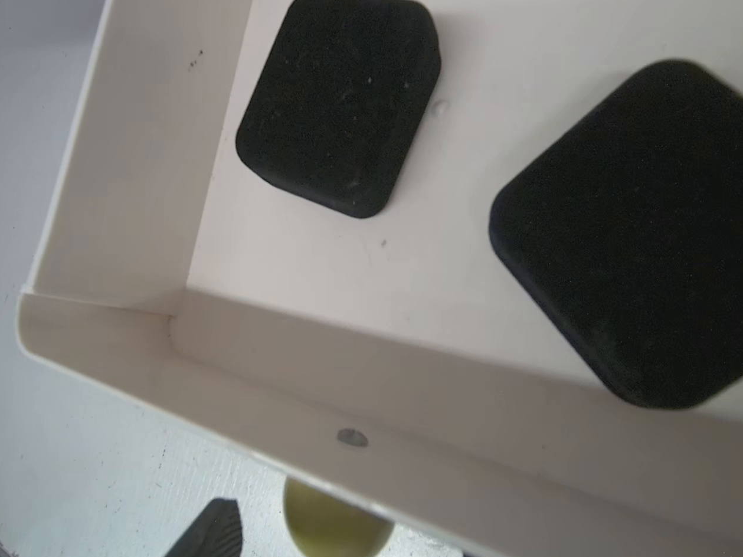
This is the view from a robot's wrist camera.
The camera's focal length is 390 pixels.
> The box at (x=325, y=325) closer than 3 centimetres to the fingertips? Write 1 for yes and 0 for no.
0
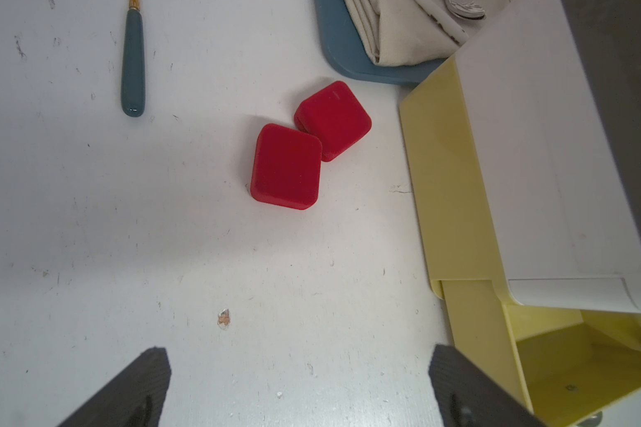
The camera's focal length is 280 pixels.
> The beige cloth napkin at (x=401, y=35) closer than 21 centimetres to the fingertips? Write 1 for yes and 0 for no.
0
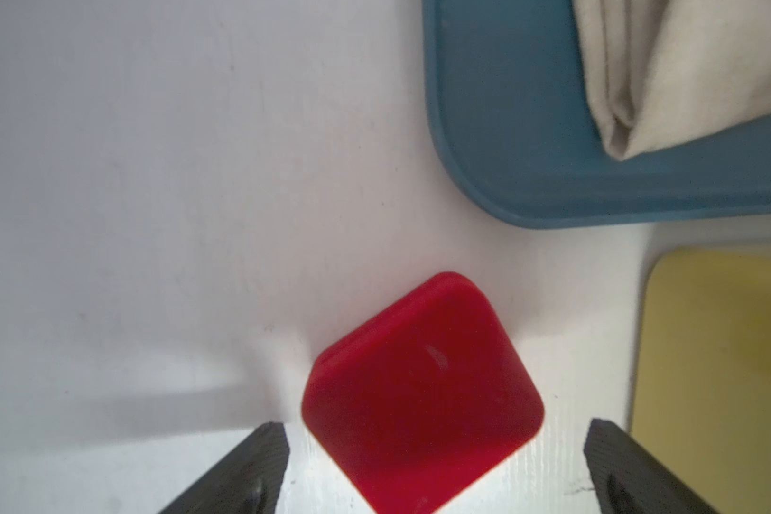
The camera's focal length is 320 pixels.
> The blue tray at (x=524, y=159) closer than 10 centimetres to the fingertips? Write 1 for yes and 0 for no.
1
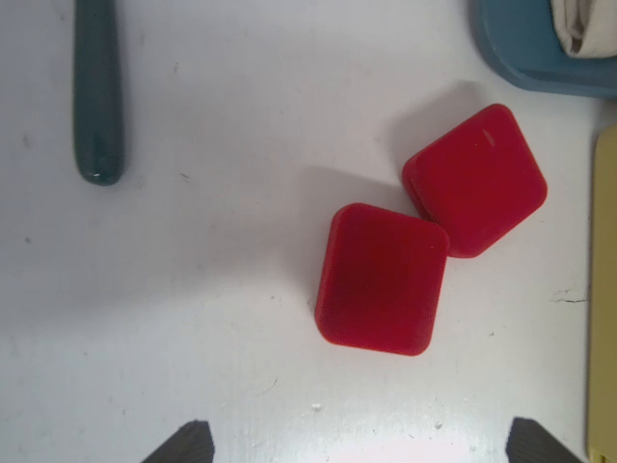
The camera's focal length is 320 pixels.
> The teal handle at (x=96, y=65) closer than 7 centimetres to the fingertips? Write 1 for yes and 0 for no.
0
